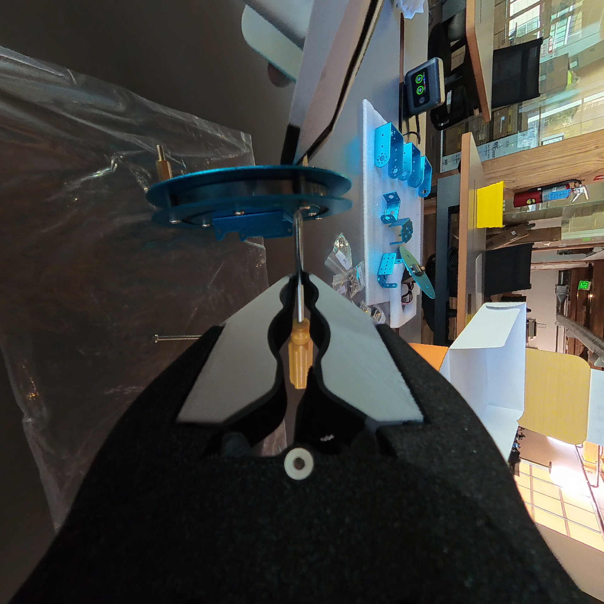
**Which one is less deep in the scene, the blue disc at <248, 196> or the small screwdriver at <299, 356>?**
The blue disc is closest.

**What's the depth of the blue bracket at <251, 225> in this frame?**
I'd say 15.0 centimetres.

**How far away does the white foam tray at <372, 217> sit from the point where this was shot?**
41.0 centimetres, roughly.

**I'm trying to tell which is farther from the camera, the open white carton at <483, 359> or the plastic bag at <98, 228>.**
The open white carton is the farther one.

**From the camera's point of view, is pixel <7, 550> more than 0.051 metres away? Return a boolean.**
True

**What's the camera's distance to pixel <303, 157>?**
Approximately 11.7 centimetres.

